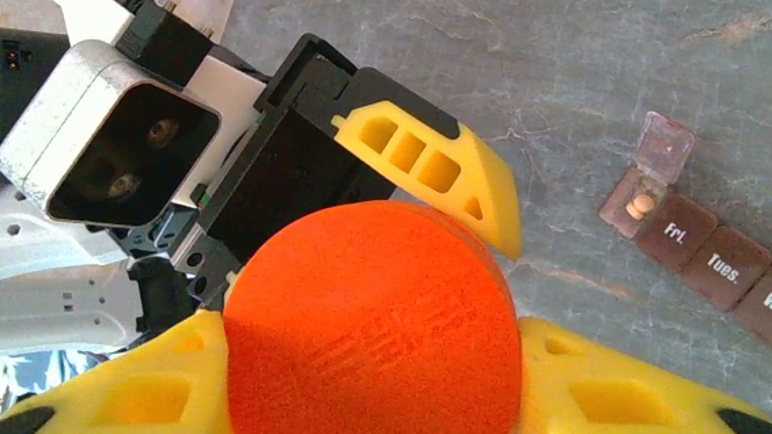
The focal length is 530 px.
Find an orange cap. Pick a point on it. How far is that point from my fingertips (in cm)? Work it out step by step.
Where the fingertips would meet: pixel (384, 349), depth ≈ 9.3 cm
Orange cap: pixel (374, 350), depth ≈ 8.3 cm
Ahead = object depth - fingertip depth = 8.3 - 9.3 = -1.0 cm
Right of the fingertips ≈ -0.2 cm
Down from the fingertips ≈ -0.4 cm
Distance = √(ahead² + right² + down²) = √((-1.0)² + (-0.2)² + (-0.4)²) = 1.1 cm
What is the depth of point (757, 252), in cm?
26.4
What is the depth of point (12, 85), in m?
0.203
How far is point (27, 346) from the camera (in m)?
0.428
